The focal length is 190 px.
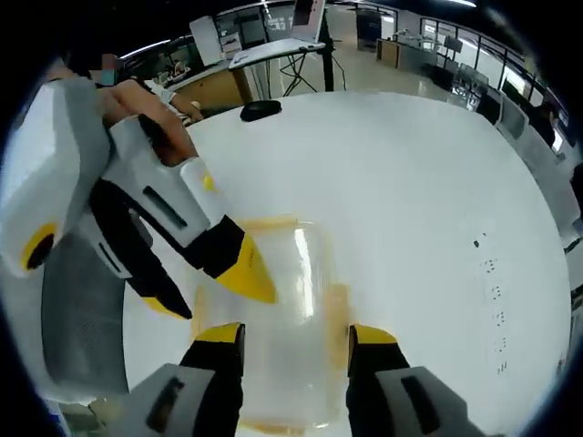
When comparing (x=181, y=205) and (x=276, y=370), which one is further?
(x=276, y=370)

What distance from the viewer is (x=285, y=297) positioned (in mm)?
203

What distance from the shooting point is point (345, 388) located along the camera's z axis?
146 mm

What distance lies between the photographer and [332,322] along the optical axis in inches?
7.20

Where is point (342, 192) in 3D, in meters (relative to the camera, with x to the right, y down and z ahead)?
(0.070, -0.056, 0.257)

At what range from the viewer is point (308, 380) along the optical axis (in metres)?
0.156

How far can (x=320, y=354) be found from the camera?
0.553 ft

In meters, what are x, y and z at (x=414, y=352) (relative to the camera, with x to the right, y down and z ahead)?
(0.134, 0.132, 0.148)

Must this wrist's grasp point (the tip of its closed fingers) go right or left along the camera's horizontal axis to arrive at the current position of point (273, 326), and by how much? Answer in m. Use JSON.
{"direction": "left", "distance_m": 0.032}

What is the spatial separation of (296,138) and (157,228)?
0.316 metres

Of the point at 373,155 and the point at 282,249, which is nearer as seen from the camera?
the point at 282,249

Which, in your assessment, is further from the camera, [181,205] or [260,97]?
[260,97]

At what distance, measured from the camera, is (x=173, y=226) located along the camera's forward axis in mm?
77

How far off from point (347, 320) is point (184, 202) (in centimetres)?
18.4

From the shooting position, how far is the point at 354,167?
10.91 inches

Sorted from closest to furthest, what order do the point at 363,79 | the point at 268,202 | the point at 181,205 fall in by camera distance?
the point at 181,205, the point at 268,202, the point at 363,79

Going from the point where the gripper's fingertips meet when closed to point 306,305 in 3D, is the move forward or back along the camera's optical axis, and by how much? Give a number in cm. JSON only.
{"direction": "forward", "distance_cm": 6.8}

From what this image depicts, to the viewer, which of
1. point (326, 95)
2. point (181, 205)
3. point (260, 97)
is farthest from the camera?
point (260, 97)

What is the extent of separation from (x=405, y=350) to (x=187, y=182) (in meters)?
0.239

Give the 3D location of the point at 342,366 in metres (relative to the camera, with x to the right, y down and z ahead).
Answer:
(0.052, 0.138, 0.158)

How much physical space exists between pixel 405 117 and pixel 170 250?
0.559m

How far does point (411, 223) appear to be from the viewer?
0.723ft

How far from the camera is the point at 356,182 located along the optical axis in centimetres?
26.3

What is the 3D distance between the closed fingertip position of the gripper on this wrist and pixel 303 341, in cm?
7.7

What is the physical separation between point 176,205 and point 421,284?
0.791 ft

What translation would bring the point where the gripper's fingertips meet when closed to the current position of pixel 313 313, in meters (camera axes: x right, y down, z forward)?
(0.011, 0.031, 0.063)

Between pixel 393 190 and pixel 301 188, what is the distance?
0.441ft
